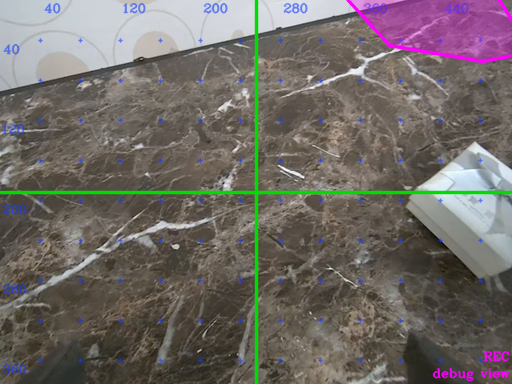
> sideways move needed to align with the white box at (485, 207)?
Right: 17.4 centimeters.
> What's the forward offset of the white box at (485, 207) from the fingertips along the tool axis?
13.4 centimeters.
